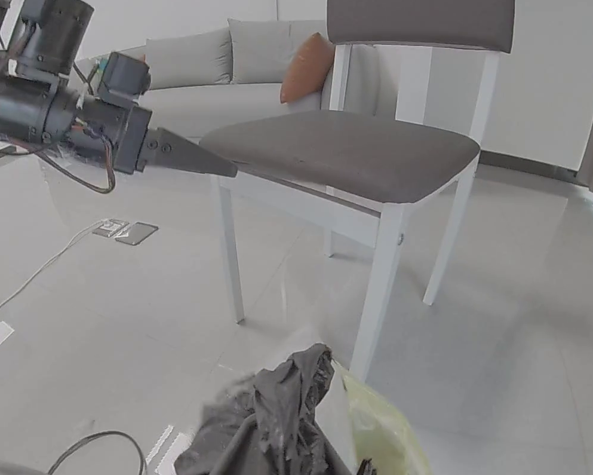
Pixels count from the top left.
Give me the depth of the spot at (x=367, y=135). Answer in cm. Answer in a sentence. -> In camera coordinates, the spot at (x=367, y=135) has a depth of 45 centimetres.
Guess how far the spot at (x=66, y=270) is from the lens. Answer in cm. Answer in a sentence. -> The depth of the spot at (x=66, y=270) is 85 centimetres.
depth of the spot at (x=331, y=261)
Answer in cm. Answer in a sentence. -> In camera coordinates, the spot at (x=331, y=261) has a depth of 94 centimetres.
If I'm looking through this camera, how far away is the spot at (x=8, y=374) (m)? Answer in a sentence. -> The spot at (x=8, y=374) sits 0.50 metres from the camera.
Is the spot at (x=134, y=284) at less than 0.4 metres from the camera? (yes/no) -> no
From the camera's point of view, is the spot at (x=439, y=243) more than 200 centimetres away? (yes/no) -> no
